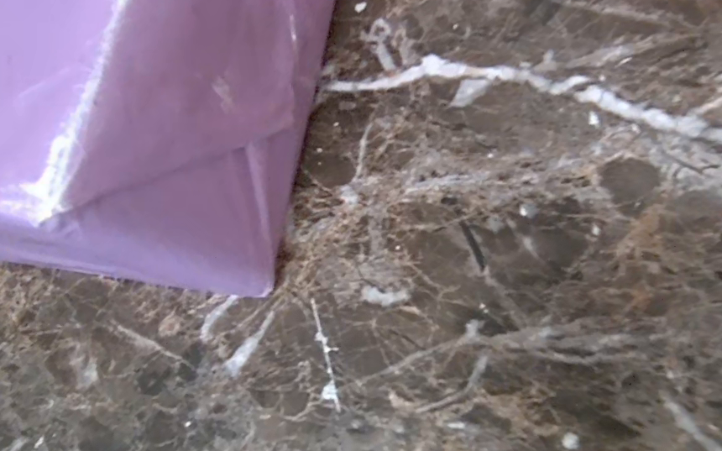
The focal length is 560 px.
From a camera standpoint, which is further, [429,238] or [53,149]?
[429,238]

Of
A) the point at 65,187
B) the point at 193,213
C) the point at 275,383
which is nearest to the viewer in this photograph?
the point at 65,187

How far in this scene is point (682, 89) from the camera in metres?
0.155

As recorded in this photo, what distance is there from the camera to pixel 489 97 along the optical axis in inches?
7.10

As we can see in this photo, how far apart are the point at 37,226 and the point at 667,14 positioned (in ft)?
0.574

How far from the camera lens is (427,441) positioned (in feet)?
0.523

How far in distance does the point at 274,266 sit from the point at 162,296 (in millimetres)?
46

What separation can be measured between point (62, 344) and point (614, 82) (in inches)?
8.34

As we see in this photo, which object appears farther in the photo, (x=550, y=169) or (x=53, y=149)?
(x=550, y=169)

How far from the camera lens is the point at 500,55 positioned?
0.600 ft

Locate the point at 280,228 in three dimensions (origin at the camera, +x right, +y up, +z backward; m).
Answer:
(-0.025, -0.001, -0.193)

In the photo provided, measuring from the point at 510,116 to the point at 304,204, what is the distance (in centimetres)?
7.4

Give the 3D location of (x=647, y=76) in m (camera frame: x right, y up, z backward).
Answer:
(0.087, 0.042, -0.160)

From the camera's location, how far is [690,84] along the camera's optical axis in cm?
15.4

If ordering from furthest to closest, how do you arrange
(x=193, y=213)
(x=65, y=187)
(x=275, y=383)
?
(x=275, y=383)
(x=193, y=213)
(x=65, y=187)

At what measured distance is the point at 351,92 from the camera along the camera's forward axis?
0.203 m

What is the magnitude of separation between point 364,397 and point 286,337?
0.109 ft

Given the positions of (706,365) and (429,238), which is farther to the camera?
(429,238)

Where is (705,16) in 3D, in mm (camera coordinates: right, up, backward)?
(104, 59, -158)

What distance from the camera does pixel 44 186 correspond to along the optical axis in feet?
0.433

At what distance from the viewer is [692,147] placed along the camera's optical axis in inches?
5.88

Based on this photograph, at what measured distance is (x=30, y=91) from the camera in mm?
143

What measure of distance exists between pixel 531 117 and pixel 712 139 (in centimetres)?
5.3
